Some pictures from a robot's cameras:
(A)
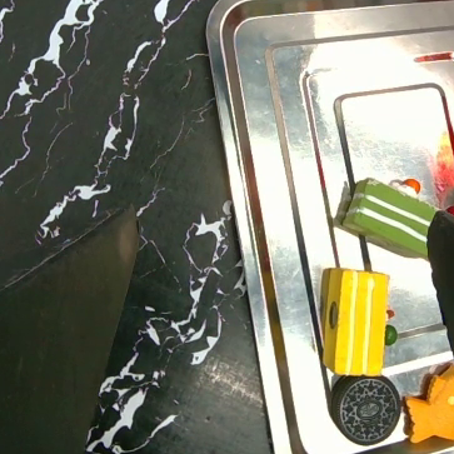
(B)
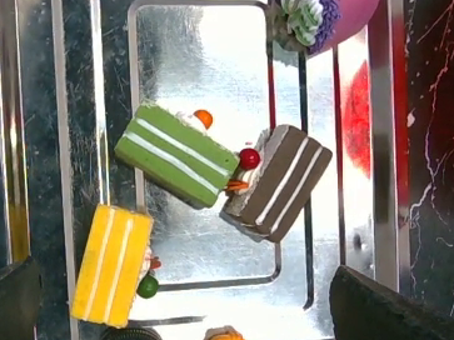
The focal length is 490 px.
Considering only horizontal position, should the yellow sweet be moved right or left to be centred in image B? right
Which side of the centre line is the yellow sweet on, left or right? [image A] right
